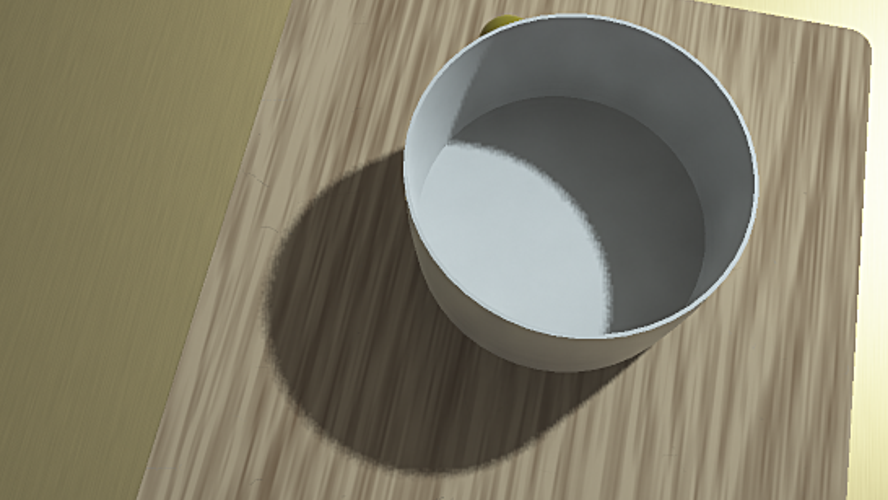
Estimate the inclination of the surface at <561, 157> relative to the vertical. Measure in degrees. 90°
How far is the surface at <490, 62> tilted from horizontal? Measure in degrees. 88°
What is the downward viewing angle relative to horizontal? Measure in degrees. 71°
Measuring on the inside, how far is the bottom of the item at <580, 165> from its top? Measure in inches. 3.5 inches
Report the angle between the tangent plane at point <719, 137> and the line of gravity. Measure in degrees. 2°
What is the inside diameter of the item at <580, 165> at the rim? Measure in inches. 7.4 inches
